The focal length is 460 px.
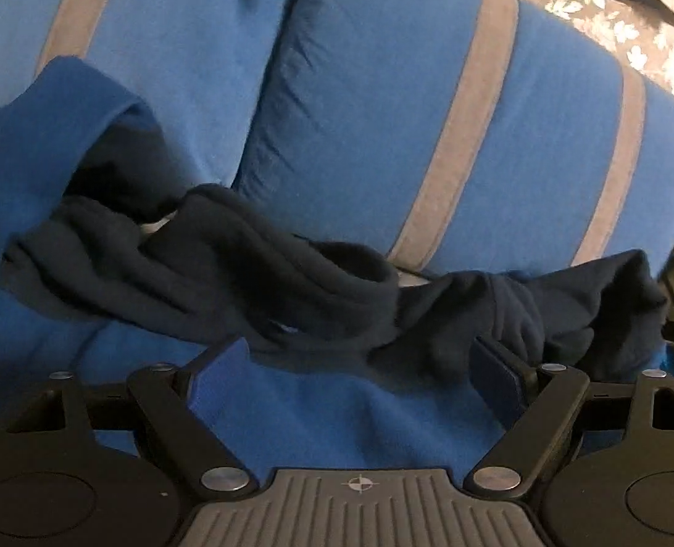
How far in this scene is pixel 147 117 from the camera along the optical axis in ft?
0.83

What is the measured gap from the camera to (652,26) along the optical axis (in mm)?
480

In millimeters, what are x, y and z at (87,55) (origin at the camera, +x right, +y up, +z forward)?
(-214, 178, 311)

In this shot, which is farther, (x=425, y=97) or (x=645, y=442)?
(x=425, y=97)

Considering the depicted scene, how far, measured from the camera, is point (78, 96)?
213mm

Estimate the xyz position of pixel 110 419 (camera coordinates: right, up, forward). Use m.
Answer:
(-0.051, -0.033, 0.089)

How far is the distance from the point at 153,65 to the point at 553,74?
0.39 metres

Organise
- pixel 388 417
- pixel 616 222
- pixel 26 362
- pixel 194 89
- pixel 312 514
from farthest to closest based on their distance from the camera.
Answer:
pixel 616 222 → pixel 194 89 → pixel 388 417 → pixel 26 362 → pixel 312 514

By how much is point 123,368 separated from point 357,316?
15.8 centimetres

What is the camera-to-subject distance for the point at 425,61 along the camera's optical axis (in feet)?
1.26

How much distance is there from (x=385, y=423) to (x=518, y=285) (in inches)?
7.02

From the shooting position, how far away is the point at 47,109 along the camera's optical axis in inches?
8.03

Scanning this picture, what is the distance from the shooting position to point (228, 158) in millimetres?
400

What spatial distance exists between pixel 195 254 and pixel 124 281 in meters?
0.05

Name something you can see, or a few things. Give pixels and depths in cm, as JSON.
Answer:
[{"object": "blue garment", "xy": [302, 419], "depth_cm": 28.8}, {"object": "patterned grey spread", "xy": [599, 12], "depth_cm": 47.3}]

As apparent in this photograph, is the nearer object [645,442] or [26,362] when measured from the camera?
[645,442]

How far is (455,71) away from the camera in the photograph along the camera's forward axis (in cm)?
39.0

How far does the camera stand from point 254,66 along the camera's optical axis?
37.8cm
